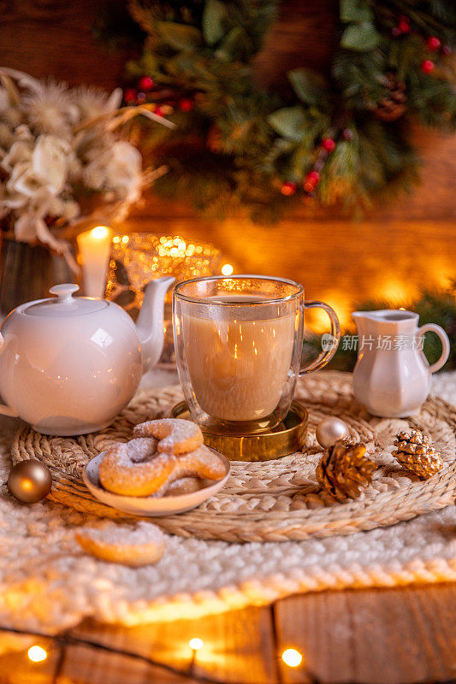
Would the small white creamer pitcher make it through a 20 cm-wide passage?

yes

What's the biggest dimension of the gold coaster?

I'd put the gold coaster at 8.9 cm.

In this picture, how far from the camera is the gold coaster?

Close to 63.8 cm.

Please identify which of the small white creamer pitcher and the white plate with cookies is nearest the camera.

the white plate with cookies

